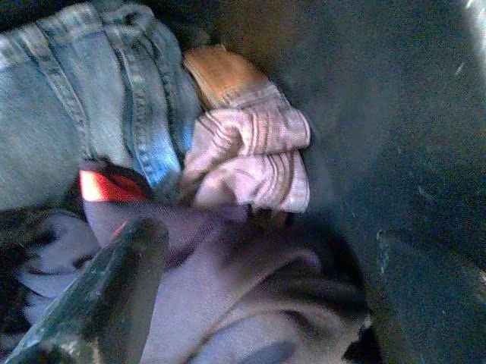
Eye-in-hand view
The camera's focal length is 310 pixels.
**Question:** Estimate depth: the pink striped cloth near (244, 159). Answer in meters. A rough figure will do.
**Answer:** Approx. 0.19 meters.

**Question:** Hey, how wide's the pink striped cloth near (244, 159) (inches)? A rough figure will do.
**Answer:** Approx. 3 inches.

